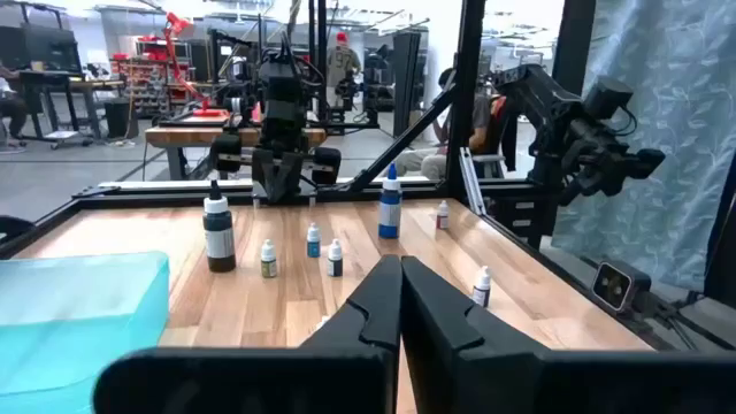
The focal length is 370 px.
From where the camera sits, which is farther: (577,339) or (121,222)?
(121,222)

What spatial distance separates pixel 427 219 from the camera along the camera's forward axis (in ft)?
2.277

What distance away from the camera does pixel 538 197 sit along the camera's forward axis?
87.9cm

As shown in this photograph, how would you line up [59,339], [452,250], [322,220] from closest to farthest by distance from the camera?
[59,339]
[452,250]
[322,220]

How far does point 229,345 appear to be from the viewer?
361 millimetres

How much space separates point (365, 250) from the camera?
1.851ft

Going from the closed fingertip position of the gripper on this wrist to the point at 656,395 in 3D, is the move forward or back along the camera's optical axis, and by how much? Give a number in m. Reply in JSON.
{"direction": "back", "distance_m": 0.073}

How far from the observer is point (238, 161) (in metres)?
0.560

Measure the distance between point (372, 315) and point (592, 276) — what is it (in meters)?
0.520

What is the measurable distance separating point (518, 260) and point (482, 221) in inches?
6.11

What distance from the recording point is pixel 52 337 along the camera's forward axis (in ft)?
1.199

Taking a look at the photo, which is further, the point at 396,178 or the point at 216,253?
the point at 396,178

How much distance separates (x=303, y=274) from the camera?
49.4cm

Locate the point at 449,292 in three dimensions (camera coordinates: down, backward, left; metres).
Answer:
(0.017, -0.079, -0.016)

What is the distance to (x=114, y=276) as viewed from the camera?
38.9 centimetres

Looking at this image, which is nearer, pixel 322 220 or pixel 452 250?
pixel 452 250

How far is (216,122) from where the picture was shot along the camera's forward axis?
1187 millimetres

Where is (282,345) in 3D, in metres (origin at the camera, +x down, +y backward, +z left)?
(0.132, -0.363, 0.087)

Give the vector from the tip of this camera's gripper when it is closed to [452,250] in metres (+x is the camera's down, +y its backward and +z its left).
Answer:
(0.042, -0.463, -0.115)

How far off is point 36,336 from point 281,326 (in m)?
0.240

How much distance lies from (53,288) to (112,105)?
4337mm

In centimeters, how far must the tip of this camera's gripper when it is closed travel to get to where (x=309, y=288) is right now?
37.3

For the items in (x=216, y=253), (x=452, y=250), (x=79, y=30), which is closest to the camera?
(x=216, y=253)

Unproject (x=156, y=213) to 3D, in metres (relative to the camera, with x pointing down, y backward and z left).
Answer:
(0.005, -0.690, 0.399)

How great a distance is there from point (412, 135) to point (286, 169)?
0.301 metres

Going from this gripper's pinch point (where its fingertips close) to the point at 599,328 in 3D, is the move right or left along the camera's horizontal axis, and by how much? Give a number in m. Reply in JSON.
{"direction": "right", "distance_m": 0.239}

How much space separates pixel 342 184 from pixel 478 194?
0.288m
